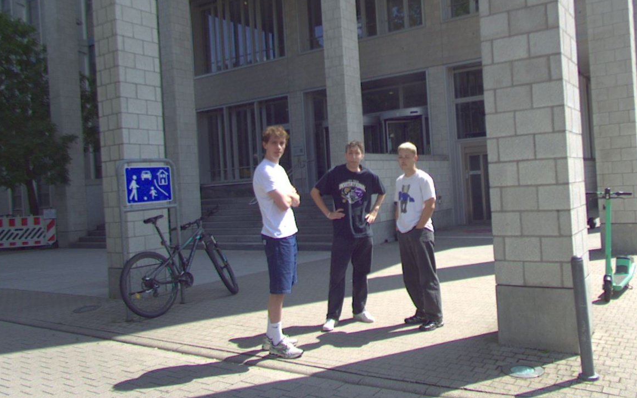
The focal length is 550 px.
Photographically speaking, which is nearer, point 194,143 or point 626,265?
point 626,265

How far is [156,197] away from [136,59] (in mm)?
1976

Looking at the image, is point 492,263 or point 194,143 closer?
point 492,263

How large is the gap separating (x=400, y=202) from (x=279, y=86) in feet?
49.1

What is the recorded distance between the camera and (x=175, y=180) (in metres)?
6.91

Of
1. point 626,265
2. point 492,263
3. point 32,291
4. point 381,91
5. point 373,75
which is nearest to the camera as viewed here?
point 626,265

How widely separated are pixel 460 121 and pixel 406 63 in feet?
7.98

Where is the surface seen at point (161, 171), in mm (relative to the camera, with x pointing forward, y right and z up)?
(6877, -1901, 330)

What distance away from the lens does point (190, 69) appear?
50.2ft

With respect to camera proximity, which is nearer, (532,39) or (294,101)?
(532,39)

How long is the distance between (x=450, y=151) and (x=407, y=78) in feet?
9.70

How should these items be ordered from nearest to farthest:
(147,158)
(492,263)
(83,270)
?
(147,158)
(492,263)
(83,270)

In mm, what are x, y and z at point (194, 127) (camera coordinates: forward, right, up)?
(15355, -3366, 1908)

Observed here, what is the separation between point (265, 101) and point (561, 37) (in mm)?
17080

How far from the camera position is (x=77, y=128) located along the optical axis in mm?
18494

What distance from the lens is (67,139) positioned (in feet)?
58.5

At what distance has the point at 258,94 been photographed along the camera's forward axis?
2032cm

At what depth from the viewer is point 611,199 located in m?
5.62

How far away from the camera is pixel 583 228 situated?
13.9ft

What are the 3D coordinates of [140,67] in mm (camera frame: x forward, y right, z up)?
(7586, -2391, 1737)

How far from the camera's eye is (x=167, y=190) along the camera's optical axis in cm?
684

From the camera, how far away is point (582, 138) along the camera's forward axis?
4.35 metres

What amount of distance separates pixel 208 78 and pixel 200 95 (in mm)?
754
